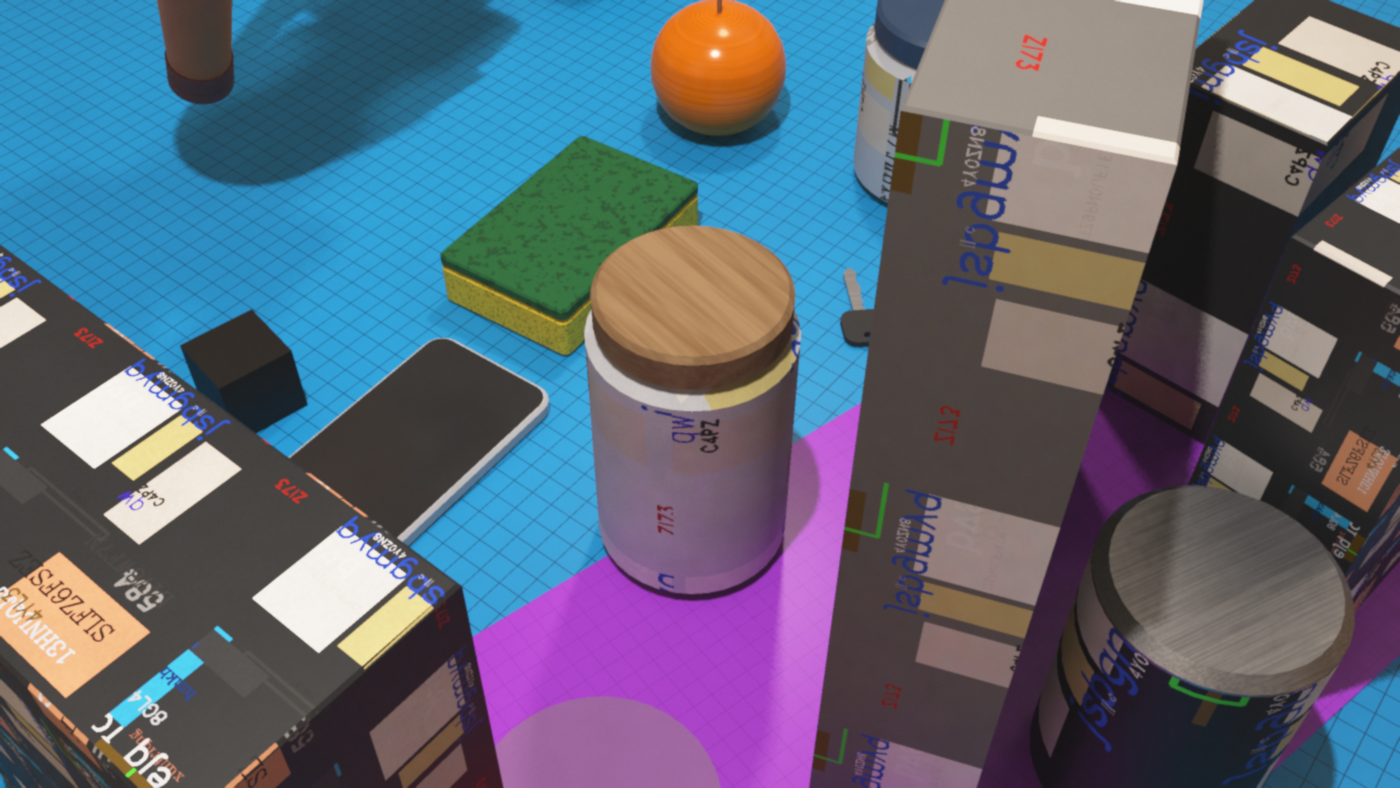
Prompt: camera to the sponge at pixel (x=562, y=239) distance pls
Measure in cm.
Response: Approximately 62.4 centimetres

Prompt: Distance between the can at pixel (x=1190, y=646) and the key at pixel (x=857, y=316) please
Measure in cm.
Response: Approximately 27.6 centimetres

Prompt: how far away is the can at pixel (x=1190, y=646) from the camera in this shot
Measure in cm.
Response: Approximately 38.0 centimetres

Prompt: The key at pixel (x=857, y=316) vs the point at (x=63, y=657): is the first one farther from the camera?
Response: Yes

